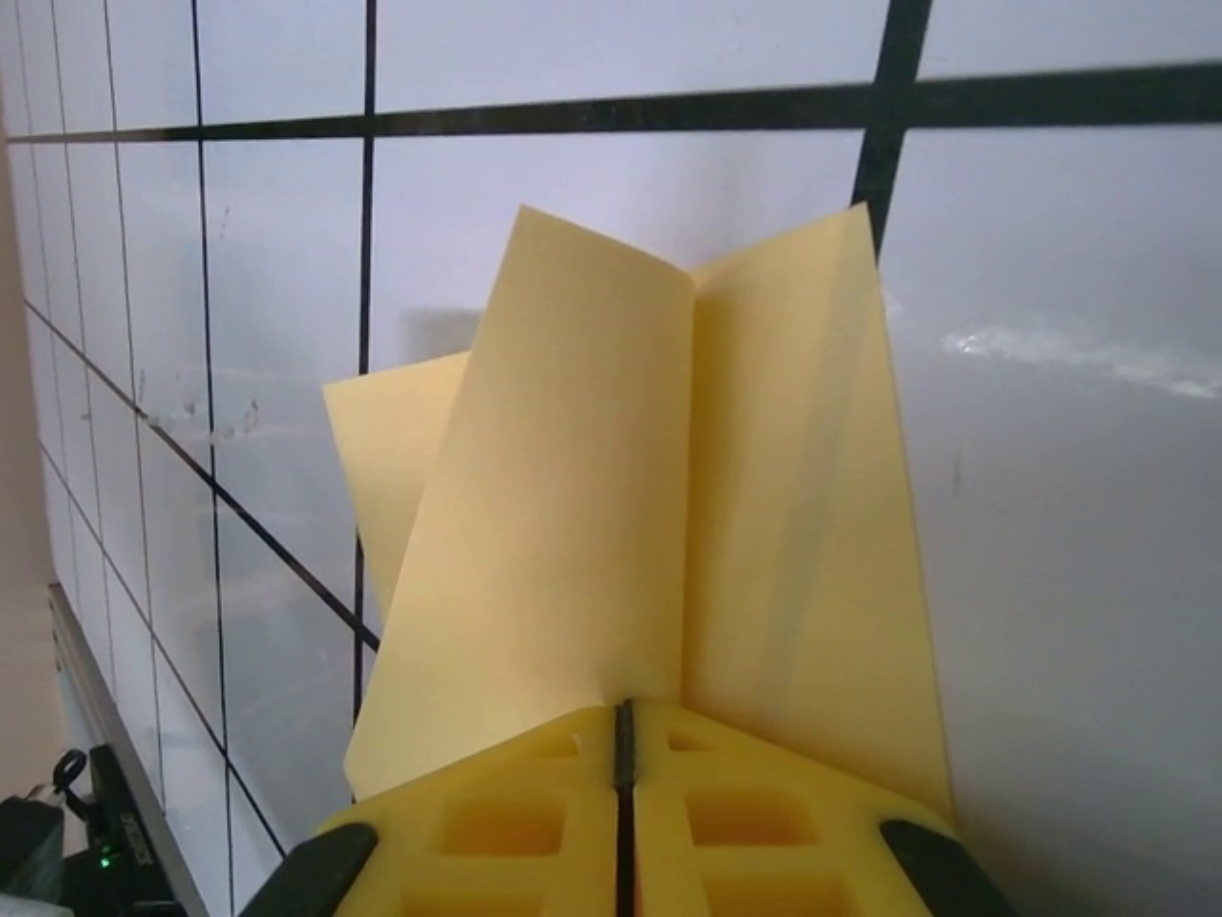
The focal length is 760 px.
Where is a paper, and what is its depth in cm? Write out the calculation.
Location: (537, 610)
Edge pixels: (423, 497), (682, 571)
Size in pixels = sqrt((682 - 423)^2 + (571 - 497)^2) = 269 px
True size ≈ 3.2 cm
Distance from the camera = focal length * true size / size in pixels = 760 * 3.2 / 269 = 9.0 cm
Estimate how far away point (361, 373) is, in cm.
14.6
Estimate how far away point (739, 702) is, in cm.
8.6
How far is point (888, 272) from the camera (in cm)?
6.7
